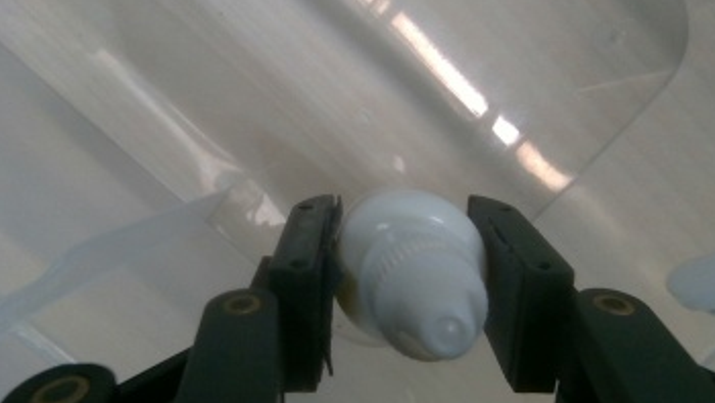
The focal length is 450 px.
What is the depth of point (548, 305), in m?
0.073
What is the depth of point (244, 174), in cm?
17.0
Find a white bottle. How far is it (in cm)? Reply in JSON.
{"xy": [411, 254], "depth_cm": 7.5}
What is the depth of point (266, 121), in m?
0.167
